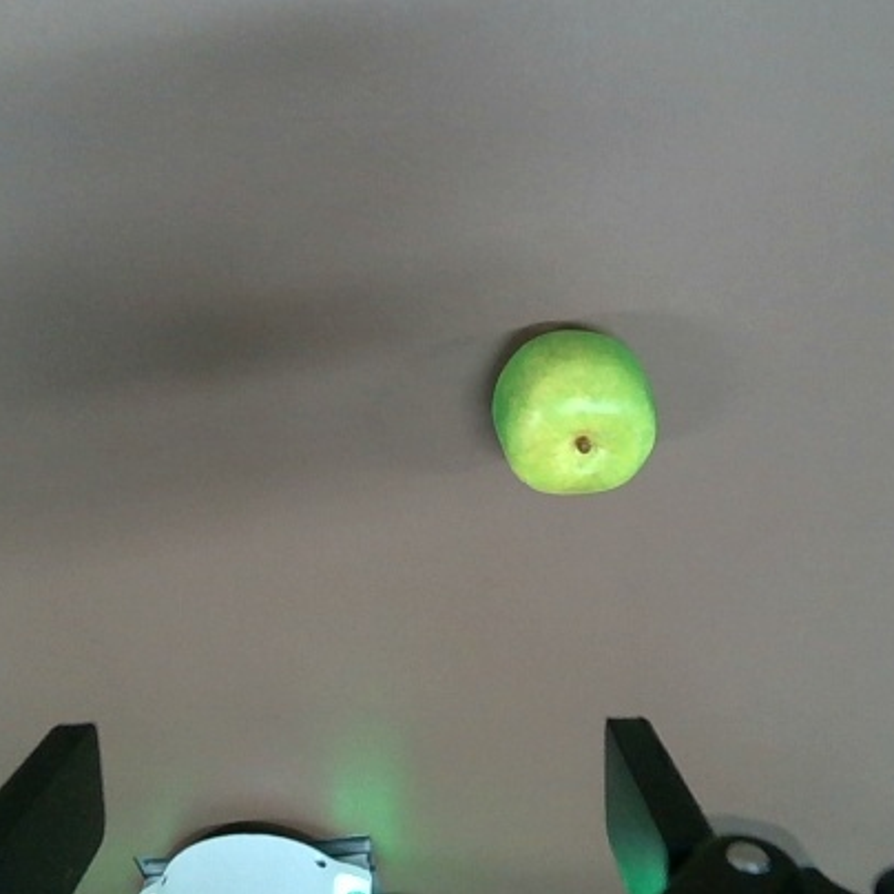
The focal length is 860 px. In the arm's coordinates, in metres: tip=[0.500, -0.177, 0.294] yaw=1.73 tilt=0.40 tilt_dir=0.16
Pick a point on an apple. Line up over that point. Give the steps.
Apple: pixel (576, 410)
Spot straight below the gripper: (381, 245)
Error right in the image: about 0.091 m
Error up in the image: about -0.062 m
Image right, in the arm's axes = (cos(yaw), sin(yaw)) = (cos(1.73), sin(1.73)) = (-0.159, 0.987)
Image up, in the arm's axes = (-sin(yaw), cos(yaw)) = (-0.987, -0.159)
Move = error right * image right + error up * image up = 0.091 * (-0.159, 0.987) + (-0.062) * (-0.987, -0.159) = (0.047, 0.100) m
New position = tip + move = (0.500, -0.177) + (0.047, 0.100) = (0.547, -0.077) m
Distance to move = sqrt(0.047^2 + 0.100^2) = 0.110 m
Lined up before moving (within 0.02 m)? 0.110 >= 0.02, so no
